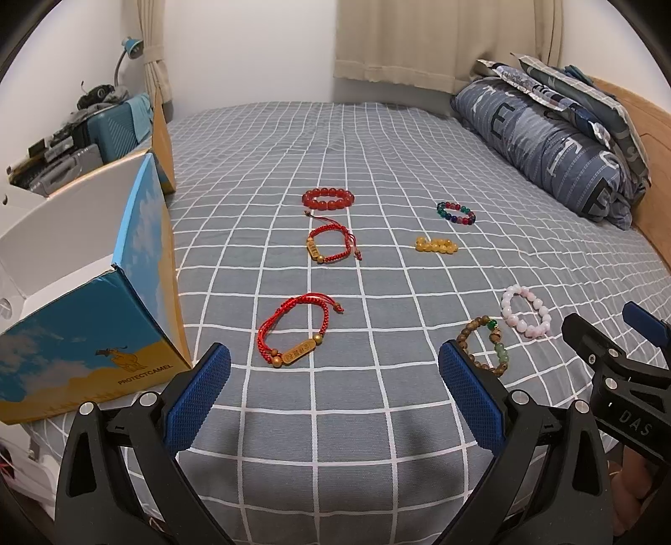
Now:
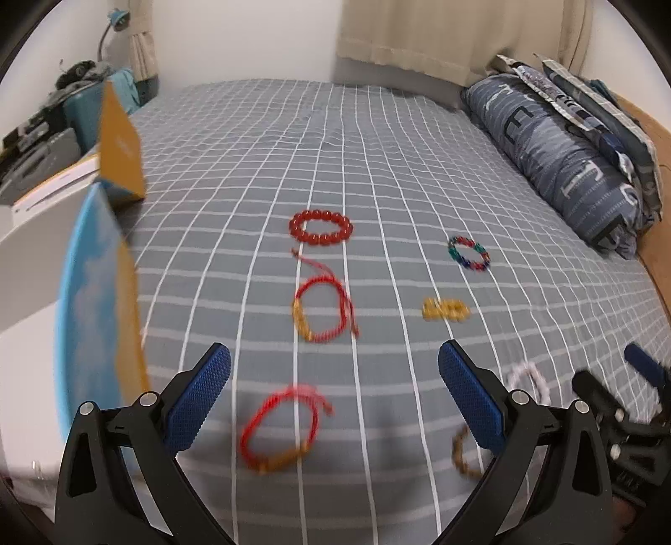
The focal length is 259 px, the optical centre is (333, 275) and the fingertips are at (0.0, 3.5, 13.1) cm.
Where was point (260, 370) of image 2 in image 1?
[279, 283]
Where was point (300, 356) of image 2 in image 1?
[313, 272]
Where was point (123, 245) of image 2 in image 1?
[165, 208]
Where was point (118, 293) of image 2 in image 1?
[161, 231]
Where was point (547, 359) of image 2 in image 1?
[541, 287]
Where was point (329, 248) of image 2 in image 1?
[335, 211]
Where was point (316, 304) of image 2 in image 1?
[325, 242]
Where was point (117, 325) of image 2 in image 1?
[161, 248]
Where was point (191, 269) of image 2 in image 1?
[221, 227]
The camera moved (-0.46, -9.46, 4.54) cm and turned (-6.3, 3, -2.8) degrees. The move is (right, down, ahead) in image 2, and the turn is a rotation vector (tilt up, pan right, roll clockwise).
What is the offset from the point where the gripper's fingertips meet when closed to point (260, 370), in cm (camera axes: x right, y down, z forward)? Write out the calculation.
Same point in image 1: (279, 283)
Lens distortion: small
Corrected for the turn = (279, 283) rotated by (6.3, -3, 2.8) degrees = (265, 251)
Disparity in y = 251 - 370 = -119 px
Pixels from centre = 251 - 275 = -24 px
Depth = (focal length · move down - pixels from centre · move ahead) / disparity = (259 · (-9.46) - (-24) · 4.54) / (-119) = (-2450.14 - (-108.96)) / (-119) = -2341.18 / (-119) = 19.7 cm
Right of the camera ≈ -6.1 cm
Down from the camera ≈ 7.8 cm
Offset = (right, down, depth) - fingertips = (-6.1, 7.8, 19.7) - (0.0, 3.5, 13.1) = (-6.1, 4.3, 6.6) cm
Is that point where the fingertips would close? no
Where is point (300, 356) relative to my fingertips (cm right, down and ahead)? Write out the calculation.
Same point in image 1: (313, 272)
Lens distortion: small
Corrected for the turn = (313, 272) rotated by (6.3, -3, 2.8) degrees = (300, 242)
Disparity in y = 242 - 356 = -114 px
Pixels from centre = 242 - 275 = -33 px
Depth = (focal length · move down - pixels from centre · move ahead) / disparity = (259 · (-9.46) - (-33) · 4.54) / (-114) = (-2450.14 - (-149.82)) / (-114) = -2300.32 / (-114) = 20.2 cm
Right of the camera ≈ -2.7 cm
Down from the camera ≈ 6.6 cm
Offset = (right, down, depth) - fingertips = (-2.7, 6.6, 20.2) - (0.0, 3.5, 13.1) = (-2.7, 3.1, 7.1) cm
Is that point where the fingertips would close? no
